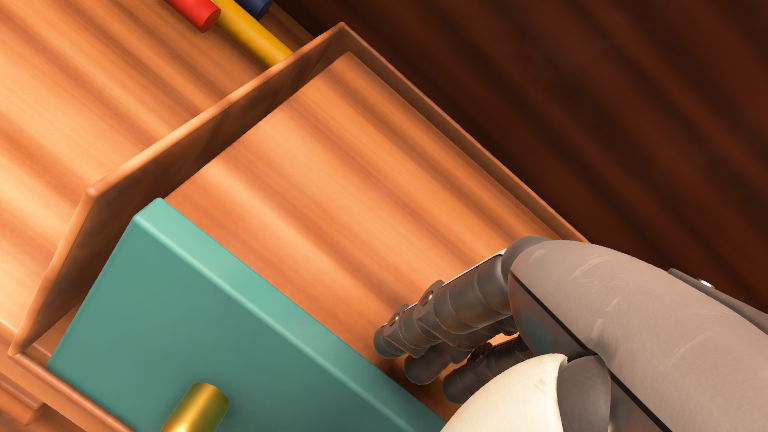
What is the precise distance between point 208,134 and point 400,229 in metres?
0.091

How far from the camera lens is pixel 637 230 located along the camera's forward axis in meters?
0.559

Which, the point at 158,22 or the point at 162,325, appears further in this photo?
the point at 158,22

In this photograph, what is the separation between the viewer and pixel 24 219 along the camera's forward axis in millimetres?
256

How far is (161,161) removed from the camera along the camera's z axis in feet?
0.629

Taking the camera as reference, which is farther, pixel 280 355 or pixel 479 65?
pixel 479 65

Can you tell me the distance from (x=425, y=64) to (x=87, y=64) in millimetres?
298

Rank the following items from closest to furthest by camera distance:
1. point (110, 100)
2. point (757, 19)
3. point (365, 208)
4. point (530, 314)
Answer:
point (530, 314), point (365, 208), point (110, 100), point (757, 19)

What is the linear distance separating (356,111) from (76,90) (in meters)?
0.169

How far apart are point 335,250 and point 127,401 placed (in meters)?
0.101

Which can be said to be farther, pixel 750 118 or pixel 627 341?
pixel 750 118

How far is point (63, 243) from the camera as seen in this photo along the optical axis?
172 mm

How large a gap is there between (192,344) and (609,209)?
1.551ft

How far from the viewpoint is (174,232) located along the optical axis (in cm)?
16.9

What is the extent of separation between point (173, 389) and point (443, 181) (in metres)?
0.169

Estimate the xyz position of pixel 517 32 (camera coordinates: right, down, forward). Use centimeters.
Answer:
(11.9, -16.4, 49.3)

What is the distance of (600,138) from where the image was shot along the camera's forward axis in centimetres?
52.1

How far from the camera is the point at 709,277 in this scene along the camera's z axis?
563 millimetres

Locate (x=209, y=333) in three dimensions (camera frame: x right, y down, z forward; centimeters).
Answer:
(-5.7, 3.9, 18.1)

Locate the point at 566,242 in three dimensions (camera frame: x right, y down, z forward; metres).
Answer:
(0.035, 0.005, 0.106)

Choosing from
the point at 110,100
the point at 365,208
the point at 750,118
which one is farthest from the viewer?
the point at 750,118

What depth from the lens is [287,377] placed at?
0.182 meters

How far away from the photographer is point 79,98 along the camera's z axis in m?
0.319
